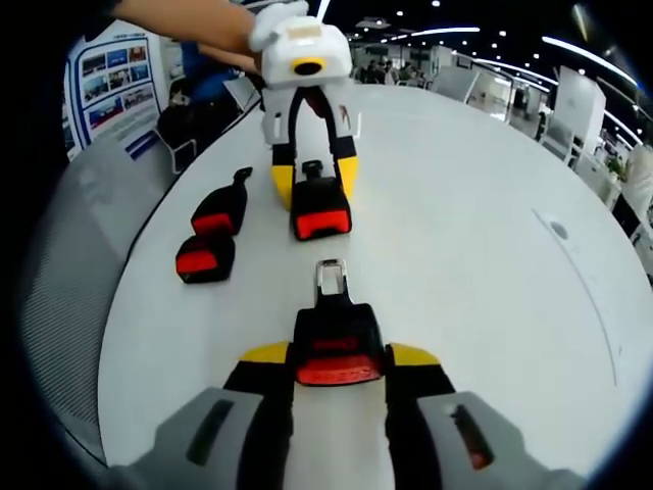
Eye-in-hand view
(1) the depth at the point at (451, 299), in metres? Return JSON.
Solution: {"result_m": 0.146}
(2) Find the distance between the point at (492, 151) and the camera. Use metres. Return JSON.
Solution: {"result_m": 0.355}
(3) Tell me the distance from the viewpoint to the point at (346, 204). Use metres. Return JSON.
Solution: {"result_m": 0.178}
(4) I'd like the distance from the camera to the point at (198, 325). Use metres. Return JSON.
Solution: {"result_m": 0.141}
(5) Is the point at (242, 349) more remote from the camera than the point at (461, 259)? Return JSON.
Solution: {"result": false}
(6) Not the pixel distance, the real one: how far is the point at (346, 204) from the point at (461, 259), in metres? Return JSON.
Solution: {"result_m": 0.115}
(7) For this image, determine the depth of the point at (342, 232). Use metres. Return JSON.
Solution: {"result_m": 0.187}
